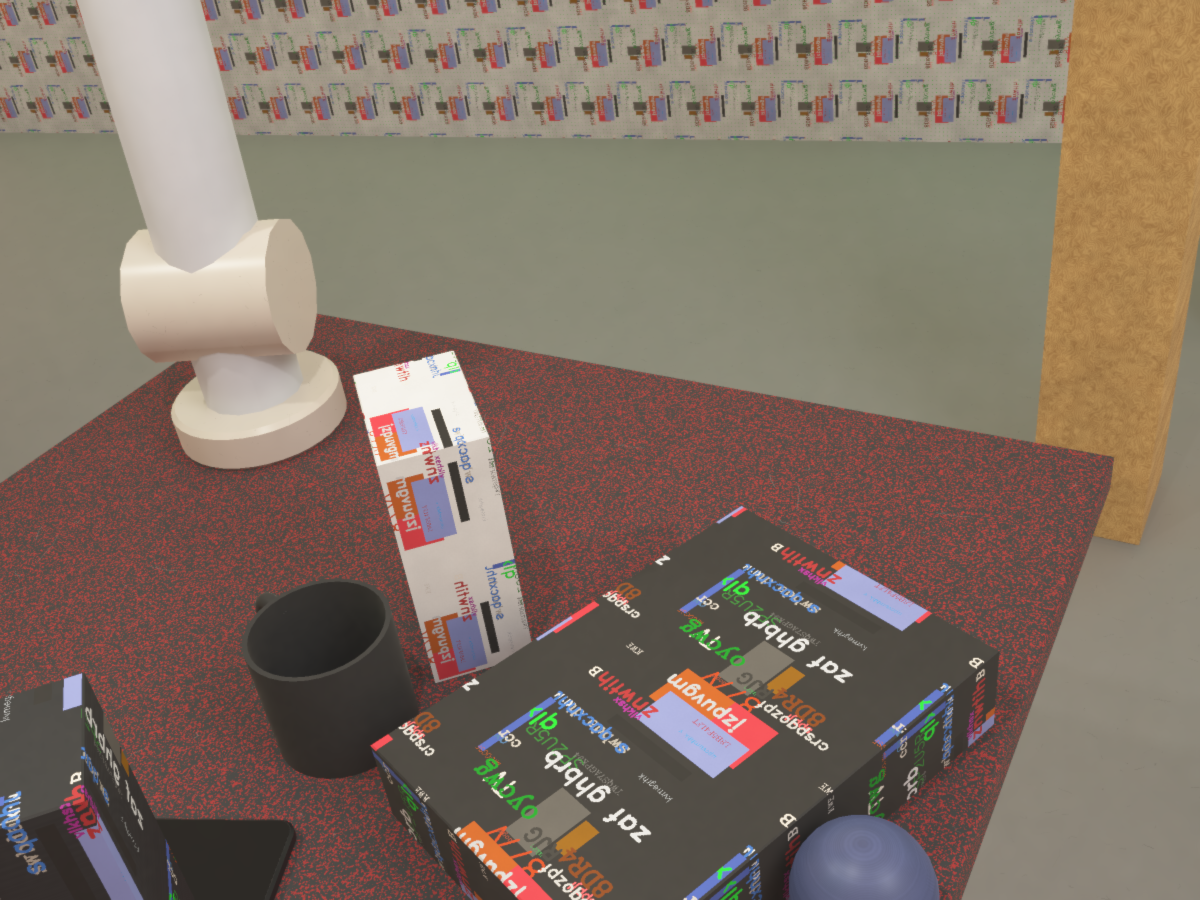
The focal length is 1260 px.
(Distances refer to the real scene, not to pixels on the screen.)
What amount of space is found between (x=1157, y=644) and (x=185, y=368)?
1.294 metres

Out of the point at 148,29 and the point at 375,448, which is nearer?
the point at 375,448

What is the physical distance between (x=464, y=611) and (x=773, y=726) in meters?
0.205

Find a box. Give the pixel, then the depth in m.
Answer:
[445, 512], 0.698 m

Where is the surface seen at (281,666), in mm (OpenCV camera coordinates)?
(-187, 127, 739)

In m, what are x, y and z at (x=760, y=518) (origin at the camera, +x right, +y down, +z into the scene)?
(0.098, 0.042, 0.765)

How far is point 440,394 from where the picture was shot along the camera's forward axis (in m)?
0.722

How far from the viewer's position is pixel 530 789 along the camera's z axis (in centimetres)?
61.2

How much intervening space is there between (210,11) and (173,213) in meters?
3.120

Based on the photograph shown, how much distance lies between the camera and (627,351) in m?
2.505

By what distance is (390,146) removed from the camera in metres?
3.651

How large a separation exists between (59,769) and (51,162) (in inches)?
153.67

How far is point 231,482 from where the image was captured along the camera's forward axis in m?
0.972

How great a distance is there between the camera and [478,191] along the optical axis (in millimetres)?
3288

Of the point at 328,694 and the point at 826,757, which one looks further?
the point at 328,694

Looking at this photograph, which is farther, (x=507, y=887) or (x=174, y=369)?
(x=174, y=369)

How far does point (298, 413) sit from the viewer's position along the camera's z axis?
97.7 centimetres

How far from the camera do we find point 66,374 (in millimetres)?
2717
